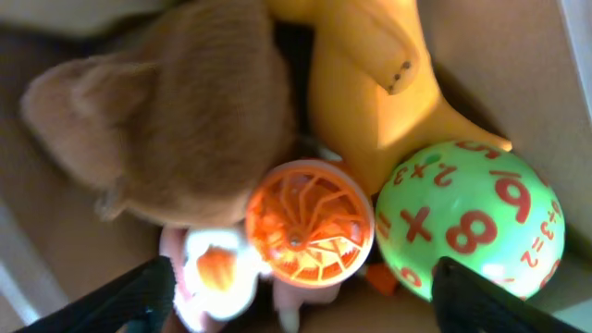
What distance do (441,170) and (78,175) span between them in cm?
13.0

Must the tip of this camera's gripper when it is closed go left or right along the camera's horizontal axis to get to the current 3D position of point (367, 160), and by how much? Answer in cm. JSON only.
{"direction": "right", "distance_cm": 2.7}

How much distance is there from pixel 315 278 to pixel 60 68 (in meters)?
0.116

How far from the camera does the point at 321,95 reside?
11.1 centimetres

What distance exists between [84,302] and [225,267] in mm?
68

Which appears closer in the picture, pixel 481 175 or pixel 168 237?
pixel 481 175

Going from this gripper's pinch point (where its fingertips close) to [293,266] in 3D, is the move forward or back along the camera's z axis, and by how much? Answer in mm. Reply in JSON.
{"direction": "forward", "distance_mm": 18}

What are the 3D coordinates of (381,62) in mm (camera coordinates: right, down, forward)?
(27, -33, 96)

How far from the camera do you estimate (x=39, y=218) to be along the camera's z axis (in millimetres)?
105

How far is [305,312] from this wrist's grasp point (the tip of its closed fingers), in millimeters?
64

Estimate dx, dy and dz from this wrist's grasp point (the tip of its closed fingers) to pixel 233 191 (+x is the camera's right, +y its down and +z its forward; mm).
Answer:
(-22, -25, 12)

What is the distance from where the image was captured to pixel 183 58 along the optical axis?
95 millimetres

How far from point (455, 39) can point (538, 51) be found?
0.123ft

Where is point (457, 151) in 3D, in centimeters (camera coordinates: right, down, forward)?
(5.5, -0.5, 10.3)

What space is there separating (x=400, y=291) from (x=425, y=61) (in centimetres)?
10.2

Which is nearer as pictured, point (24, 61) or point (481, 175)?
point (481, 175)

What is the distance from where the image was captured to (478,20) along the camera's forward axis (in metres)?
0.108

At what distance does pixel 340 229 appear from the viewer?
0.341ft

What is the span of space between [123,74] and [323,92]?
0.219ft

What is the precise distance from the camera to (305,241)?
4.17 inches

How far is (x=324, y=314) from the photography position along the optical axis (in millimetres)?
144

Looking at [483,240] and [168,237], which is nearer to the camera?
[483,240]

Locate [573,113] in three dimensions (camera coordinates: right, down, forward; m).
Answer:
(0.082, -0.016, 0.089)

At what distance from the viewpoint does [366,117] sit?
0.349 ft

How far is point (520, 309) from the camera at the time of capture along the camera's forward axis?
2.44 inches
